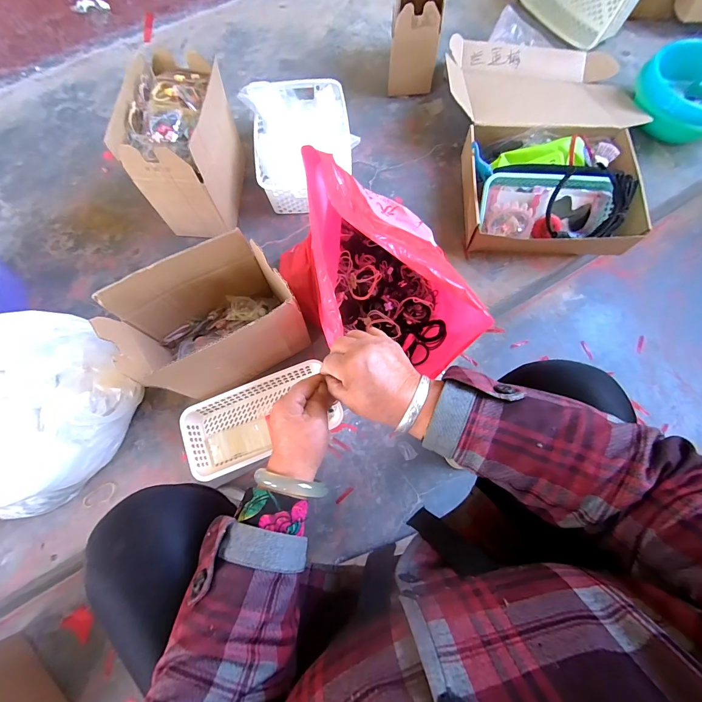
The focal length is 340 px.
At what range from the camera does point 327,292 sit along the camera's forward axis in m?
0.443

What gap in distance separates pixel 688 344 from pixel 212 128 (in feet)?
3.920

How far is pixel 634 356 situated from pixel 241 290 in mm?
965

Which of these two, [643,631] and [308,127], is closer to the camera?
[643,631]

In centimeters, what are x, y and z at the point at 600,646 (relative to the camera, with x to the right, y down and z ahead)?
(13.8, 16.4, 18.8)

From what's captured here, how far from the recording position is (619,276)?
937 millimetres

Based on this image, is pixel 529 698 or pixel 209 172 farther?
pixel 209 172

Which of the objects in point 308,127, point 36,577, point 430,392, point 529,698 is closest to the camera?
point 529,698

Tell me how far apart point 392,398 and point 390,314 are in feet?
0.978

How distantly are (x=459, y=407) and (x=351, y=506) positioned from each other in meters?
0.545

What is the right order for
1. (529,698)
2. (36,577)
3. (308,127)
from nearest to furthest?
(529,698) → (36,577) → (308,127)

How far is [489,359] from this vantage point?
84.6 cm

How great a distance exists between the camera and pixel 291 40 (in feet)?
3.160

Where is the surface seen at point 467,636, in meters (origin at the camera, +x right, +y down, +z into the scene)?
(0.072, 0.177, 0.210)

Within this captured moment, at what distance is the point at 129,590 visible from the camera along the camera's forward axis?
0.315 m

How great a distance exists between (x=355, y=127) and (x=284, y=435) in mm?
840

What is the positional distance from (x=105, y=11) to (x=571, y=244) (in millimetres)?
1311

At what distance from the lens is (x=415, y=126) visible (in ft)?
2.817

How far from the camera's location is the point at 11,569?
22.80 inches

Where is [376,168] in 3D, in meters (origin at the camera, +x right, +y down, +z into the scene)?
(0.060, -0.433, 0.806)

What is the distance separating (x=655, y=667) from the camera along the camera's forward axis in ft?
0.574

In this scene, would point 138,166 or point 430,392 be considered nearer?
point 430,392

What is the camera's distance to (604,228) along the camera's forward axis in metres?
0.687
